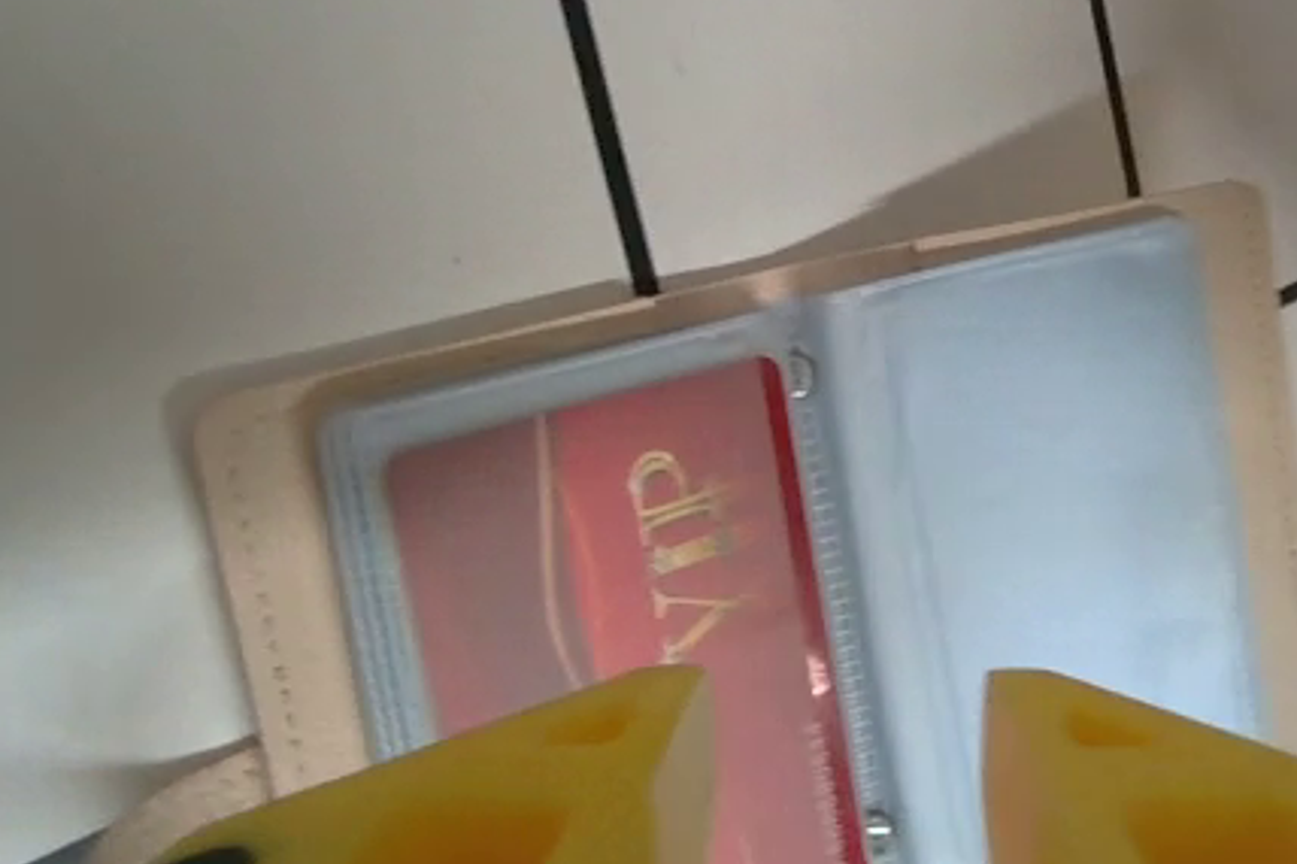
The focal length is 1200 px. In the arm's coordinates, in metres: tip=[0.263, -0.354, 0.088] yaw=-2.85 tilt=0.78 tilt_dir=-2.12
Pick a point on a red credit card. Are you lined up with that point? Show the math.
Red credit card: pixel (616, 535)
Spot straight below the gripper: (523, 575)
Gap right in the image ≈ 0.013 m
Gap up in the image ≈ 0.005 m
Image right, in the arm's axes = (cos(yaw), sin(yaw)) = (cos(-2.85), sin(-2.85)) = (-0.958, -0.287)
Image up, in the arm's axes = (-sin(yaw), cos(yaw)) = (0.287, -0.958)
Move = gap right × image right + gap up × image up = 0.013 × (-0.958, -0.287) + 0.005 × (0.287, -0.958) = (-0.011, -0.009) m
New position = tip + move = (0.263, -0.354) + (-0.011, -0.009) = (0.252, -0.363) m
Length of the move = √((-0.011)² + (-0.009)²) = 0.014 m
Lined up (within 0.02 m)? 0.014 < 0.02, so yes
